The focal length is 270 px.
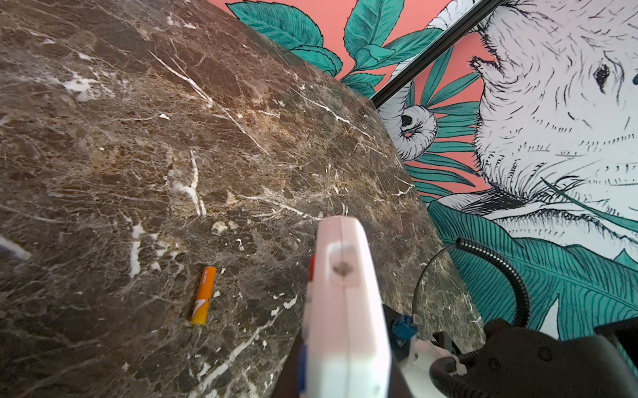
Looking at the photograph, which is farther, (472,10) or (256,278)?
(472,10)

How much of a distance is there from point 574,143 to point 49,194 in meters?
0.876

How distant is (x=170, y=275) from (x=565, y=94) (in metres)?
0.846

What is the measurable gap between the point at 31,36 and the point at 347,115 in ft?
1.706

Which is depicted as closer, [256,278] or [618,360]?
[618,360]

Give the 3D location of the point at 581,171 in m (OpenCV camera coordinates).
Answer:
(0.603, -0.058, 0.578)

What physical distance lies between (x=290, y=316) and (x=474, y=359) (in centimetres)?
16.8

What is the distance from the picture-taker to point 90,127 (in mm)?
235

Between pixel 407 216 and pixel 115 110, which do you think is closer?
pixel 115 110

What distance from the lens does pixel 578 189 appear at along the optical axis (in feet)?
1.911

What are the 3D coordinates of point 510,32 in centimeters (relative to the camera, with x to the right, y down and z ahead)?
(51.3, -41.5, 66.9)

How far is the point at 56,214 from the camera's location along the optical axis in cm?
19.6

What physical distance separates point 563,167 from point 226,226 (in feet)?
2.455

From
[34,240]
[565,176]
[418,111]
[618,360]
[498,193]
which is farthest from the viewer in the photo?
[418,111]

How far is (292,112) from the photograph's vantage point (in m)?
0.473

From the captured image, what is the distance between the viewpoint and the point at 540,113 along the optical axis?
62.8 cm

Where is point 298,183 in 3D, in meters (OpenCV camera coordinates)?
(-0.027, -0.022, 0.395)

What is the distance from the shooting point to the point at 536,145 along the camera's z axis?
63.3 centimetres

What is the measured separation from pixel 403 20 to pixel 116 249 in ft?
2.472

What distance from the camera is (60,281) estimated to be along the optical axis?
0.603ft

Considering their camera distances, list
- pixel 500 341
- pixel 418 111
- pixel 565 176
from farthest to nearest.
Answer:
pixel 418 111, pixel 565 176, pixel 500 341

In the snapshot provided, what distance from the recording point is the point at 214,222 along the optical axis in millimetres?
275

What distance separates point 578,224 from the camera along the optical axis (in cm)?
58.4
